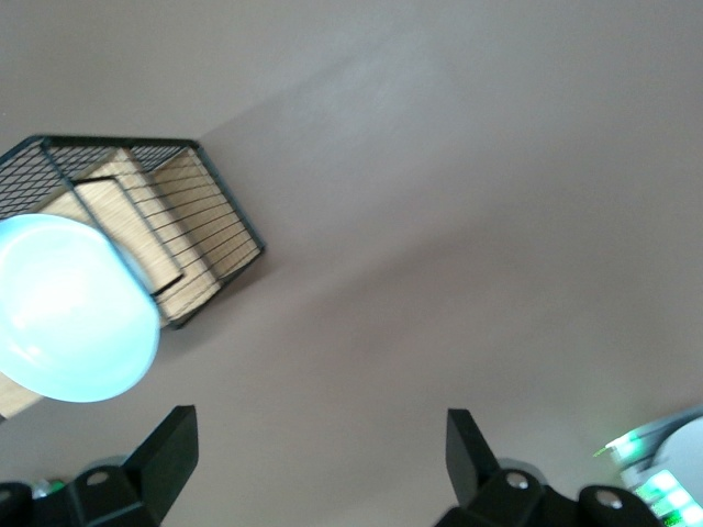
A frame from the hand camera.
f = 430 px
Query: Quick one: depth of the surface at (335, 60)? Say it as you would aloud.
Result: nineteen inches
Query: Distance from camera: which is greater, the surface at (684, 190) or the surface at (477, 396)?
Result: the surface at (477, 396)
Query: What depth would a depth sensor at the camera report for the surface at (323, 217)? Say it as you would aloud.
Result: twenty-one inches
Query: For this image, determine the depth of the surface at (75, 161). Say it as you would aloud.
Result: fifteen inches
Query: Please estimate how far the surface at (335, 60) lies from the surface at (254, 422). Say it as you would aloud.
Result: nineteen inches
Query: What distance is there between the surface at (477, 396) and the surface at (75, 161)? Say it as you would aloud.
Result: twenty-one inches
